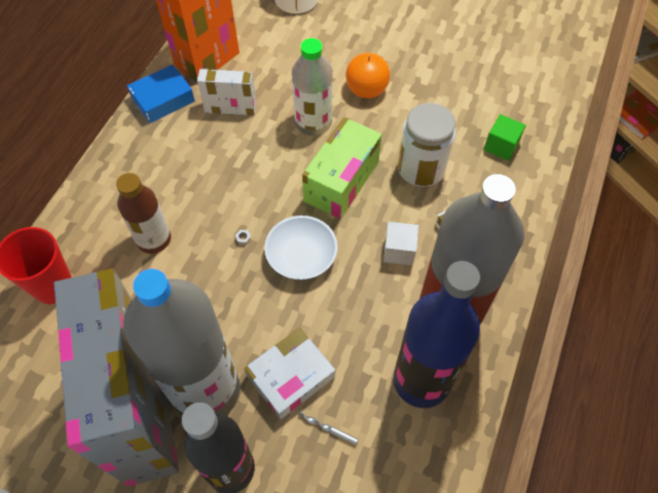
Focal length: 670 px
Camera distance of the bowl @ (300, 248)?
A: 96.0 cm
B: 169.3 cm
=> A
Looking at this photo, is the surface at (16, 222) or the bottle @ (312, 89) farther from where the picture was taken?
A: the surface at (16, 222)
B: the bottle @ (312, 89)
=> A
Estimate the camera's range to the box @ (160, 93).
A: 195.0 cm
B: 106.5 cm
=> B
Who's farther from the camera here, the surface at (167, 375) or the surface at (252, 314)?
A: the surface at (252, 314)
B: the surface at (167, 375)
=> A
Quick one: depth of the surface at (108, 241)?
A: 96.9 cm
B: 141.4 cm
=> A
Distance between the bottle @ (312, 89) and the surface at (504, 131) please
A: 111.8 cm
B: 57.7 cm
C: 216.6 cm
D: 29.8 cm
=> D
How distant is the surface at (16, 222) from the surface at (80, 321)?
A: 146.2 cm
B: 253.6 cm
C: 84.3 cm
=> A
